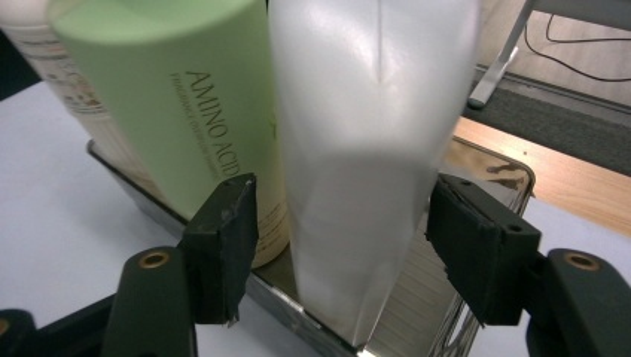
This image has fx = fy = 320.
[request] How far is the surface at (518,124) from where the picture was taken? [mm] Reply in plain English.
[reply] Along the camera's viewing axis, the surface at (518,124) is 1221 mm out.
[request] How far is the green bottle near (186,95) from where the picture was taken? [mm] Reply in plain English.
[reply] Along the camera's viewing axis, the green bottle near (186,95) is 116 mm out.
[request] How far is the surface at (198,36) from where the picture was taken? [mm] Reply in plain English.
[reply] Along the camera's viewing axis, the surface at (198,36) is 104 mm out.
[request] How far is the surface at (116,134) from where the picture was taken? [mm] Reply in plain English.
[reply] Along the camera's viewing axis, the surface at (116,134) is 190 mm out.
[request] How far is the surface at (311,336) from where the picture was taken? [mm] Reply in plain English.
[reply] Along the camera's viewing axis, the surface at (311,336) is 184 mm out.
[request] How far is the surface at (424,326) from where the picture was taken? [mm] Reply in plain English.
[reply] Along the camera's viewing axis, the surface at (424,326) is 216 mm out.
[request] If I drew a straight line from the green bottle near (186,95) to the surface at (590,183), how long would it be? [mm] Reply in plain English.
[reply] As the crow flies, the green bottle near (186,95) to the surface at (590,183) is 365 mm.
